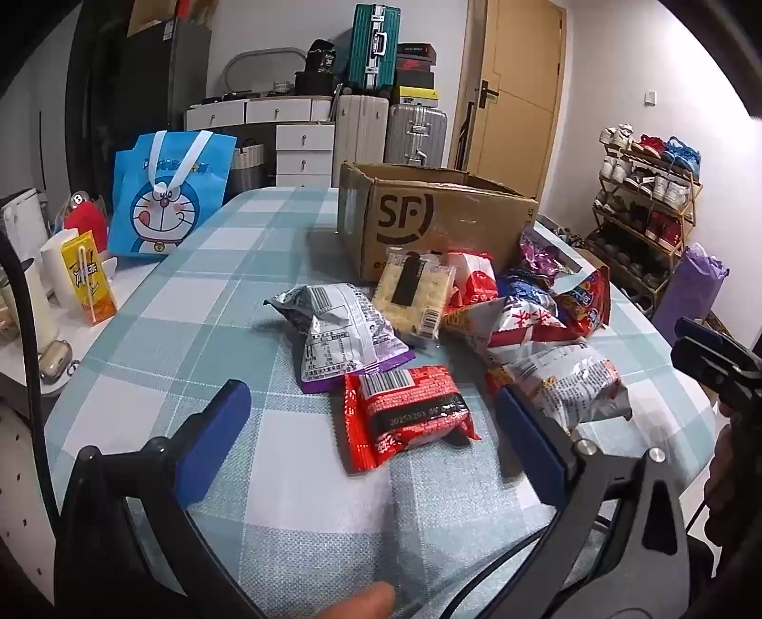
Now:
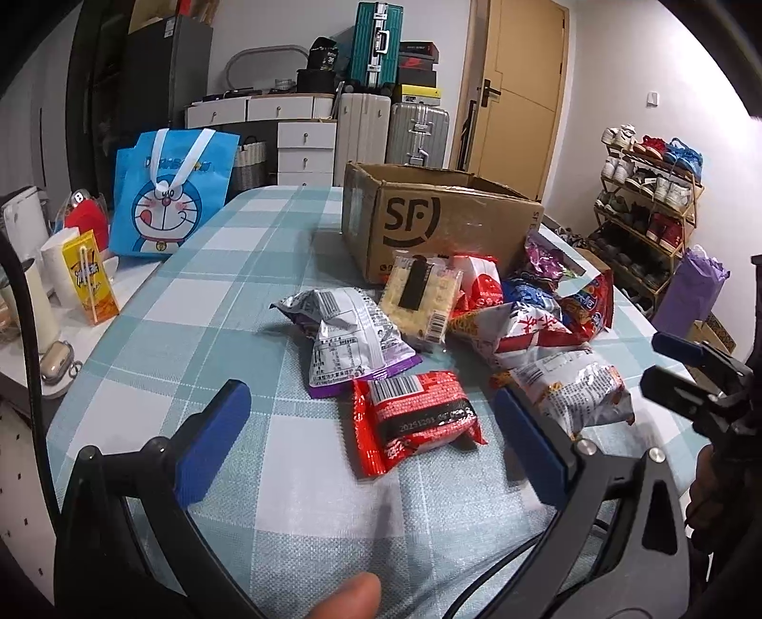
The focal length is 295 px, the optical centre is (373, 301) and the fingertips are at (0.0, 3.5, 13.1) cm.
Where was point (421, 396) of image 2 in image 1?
[412, 390]
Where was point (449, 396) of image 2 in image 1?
[440, 390]
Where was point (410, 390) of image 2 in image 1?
[401, 384]
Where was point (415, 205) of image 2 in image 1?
[408, 203]
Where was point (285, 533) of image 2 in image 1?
[274, 527]
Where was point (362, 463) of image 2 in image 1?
[353, 457]
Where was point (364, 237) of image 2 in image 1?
[358, 235]
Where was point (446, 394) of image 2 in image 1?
[437, 389]
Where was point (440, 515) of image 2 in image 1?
[432, 511]
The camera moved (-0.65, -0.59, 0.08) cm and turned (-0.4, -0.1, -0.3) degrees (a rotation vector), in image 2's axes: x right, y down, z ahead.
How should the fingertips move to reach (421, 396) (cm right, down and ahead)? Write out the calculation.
Match in image 1: (412, 390)
Lens distortion: small
With the camera's turn undone = (412, 390) rotated by (0.4, 0.1, 0.3) degrees = (412, 388)
Disparity in x = 412 - 421 = -9 px, too small to triangulate
Depth by eye: about 19.9 cm
Right of the camera: about 3.4 cm
Down from the camera: about 6.7 cm
Offset = (right, down, depth) - fingertips = (3.4, 6.7, 19.9) - (0.0, 3.5, 13.1) = (3.4, 3.2, 6.8) cm
Between the fingers? no
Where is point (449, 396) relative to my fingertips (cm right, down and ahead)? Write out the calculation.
Match in image 1: (440, 390)
Lens distortion: small
With the camera's turn undone = (440, 390) rotated by (0.4, 0.1, 0.3) degrees = (440, 388)
Disparity in x = 440 - 449 = -9 px, too small to triangulate
Depth by eye: about 19.8 cm
Right of the camera: about 5.5 cm
Down from the camera: about 6.8 cm
Offset = (right, down, depth) - fingertips = (5.5, 6.8, 19.8) - (0.0, 3.5, 13.1) = (5.5, 3.3, 6.7) cm
Between the fingers? no
